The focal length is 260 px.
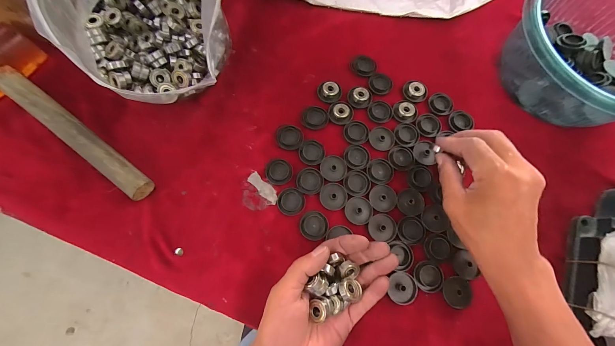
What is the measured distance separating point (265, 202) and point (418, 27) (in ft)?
1.109

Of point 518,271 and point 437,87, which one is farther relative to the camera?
point 437,87

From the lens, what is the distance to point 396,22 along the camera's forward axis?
0.387 meters

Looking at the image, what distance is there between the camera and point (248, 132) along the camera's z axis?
335mm

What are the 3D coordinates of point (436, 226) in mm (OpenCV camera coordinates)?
(153, 64, 308)

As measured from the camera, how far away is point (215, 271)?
11.61 inches

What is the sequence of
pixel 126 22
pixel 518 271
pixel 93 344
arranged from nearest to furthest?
pixel 518 271
pixel 126 22
pixel 93 344

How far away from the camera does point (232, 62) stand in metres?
0.368

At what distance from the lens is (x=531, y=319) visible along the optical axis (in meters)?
0.212

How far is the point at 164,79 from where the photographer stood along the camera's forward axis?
29.2cm

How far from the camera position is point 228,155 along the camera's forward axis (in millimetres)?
329

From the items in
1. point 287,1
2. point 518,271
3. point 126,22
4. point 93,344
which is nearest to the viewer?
point 518,271

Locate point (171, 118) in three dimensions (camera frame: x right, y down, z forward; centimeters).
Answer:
(-18.1, -7.2, 34.5)

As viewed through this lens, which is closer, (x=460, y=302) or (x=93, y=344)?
(x=460, y=302)

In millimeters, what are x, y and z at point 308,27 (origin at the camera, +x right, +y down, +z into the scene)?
(1, -213, 381)

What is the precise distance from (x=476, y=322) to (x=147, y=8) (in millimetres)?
537

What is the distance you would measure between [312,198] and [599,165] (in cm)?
38.3

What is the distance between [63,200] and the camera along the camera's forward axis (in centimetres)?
31.8

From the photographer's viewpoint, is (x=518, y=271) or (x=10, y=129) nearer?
(x=518, y=271)

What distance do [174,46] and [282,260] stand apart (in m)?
0.271

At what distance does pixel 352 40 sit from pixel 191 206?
1.049 ft

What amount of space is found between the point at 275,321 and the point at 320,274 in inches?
2.27

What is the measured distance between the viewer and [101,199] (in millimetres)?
308
